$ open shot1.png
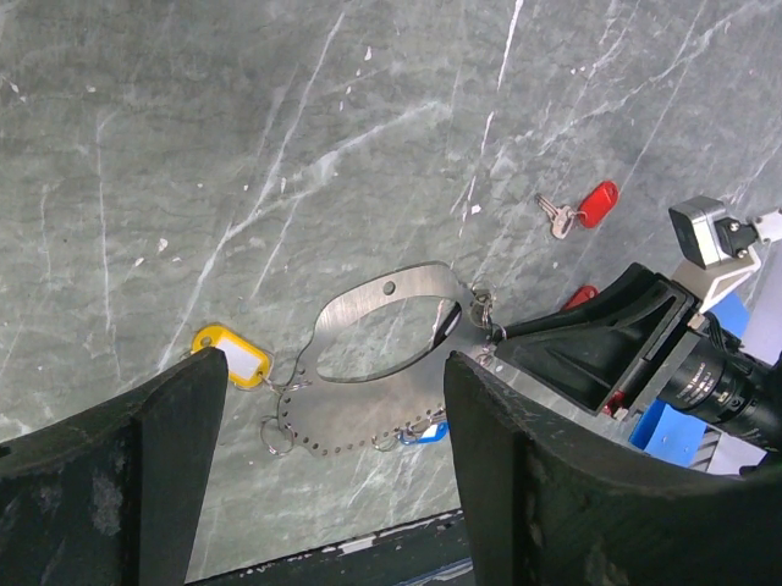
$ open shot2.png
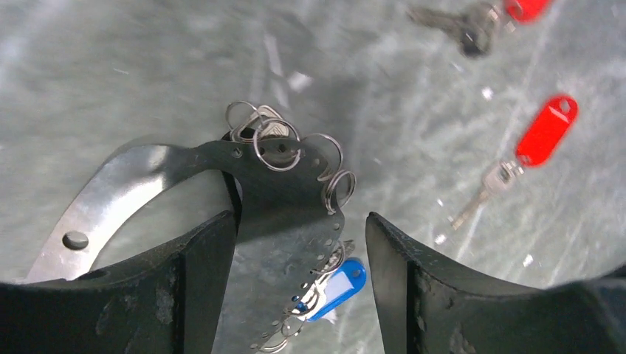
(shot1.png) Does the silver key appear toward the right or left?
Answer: Right.
